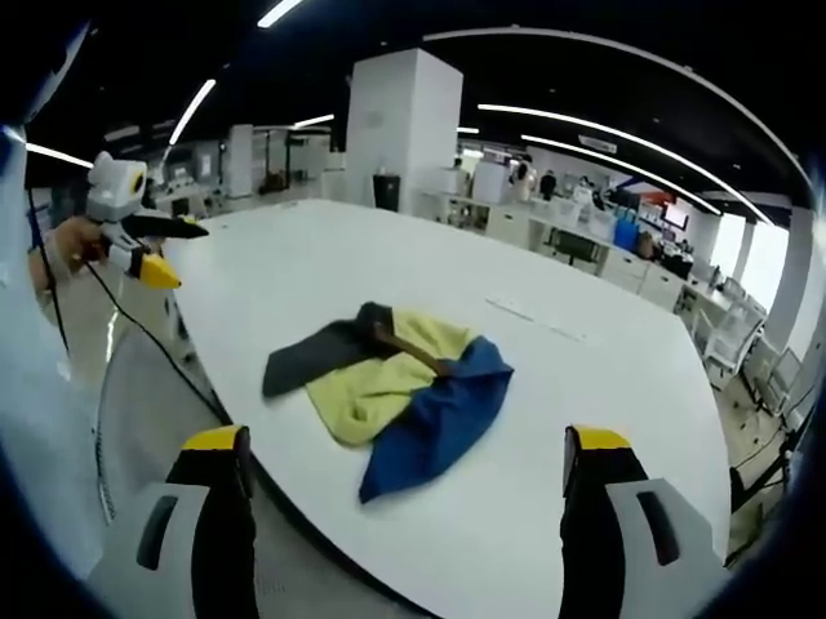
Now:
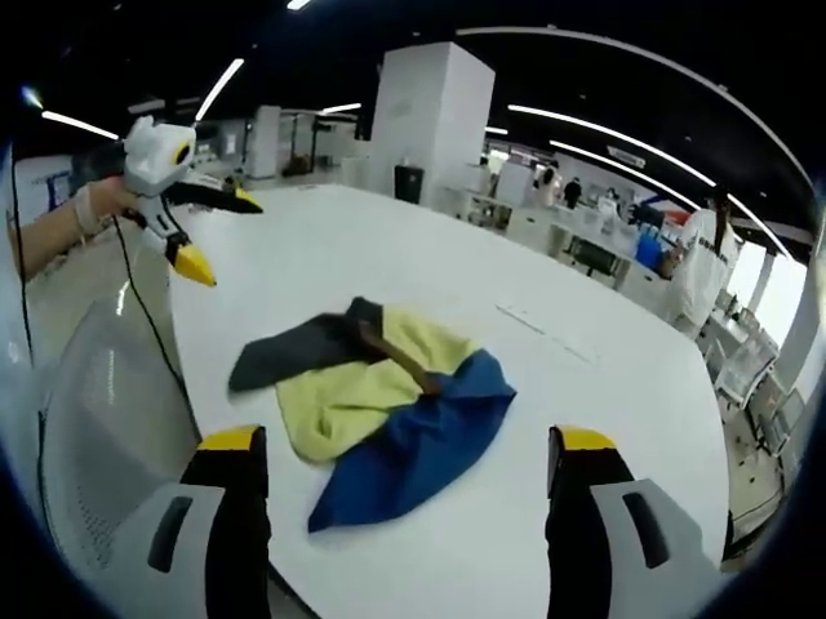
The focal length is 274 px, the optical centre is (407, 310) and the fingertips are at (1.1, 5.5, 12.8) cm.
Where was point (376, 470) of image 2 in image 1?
[409, 442]
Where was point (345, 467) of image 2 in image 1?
[382, 444]
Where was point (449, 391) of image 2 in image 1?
[458, 372]
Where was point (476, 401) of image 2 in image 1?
[481, 378]
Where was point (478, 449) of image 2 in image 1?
[489, 416]
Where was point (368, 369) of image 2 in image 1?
[385, 363]
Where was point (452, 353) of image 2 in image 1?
[455, 342]
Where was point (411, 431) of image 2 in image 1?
[433, 408]
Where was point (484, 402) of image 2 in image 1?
[488, 378]
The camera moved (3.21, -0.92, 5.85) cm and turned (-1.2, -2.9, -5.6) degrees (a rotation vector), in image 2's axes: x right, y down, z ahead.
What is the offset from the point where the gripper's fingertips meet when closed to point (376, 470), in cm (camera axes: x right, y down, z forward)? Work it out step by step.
Match in image 1: (409, 442)
Lens distortion: too large to triangulate
Depth by eye ≈ 23.7 cm
Right of the camera ≈ -3.1 cm
Down from the camera ≈ 15.8 cm
Offset = (right, down, depth) − fingertips = (-3.1, 15.8, 23.7) − (1.1, 5.5, 12.8) = (-4.2, 10.3, 10.9) cm
Between the fingers? no
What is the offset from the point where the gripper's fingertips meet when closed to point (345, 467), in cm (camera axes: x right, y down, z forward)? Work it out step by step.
Match in image 1: (382, 444)
Lens distortion: too large to triangulate
Depth by eye ≈ 22.9 cm
Right of the camera ≈ -6.0 cm
Down from the camera ≈ 15.2 cm
Offset = (right, down, depth) − fingertips = (-6.0, 15.2, 22.9) − (1.1, 5.5, 12.8) = (-7.1, 9.7, 10.1) cm
Between the fingers? no
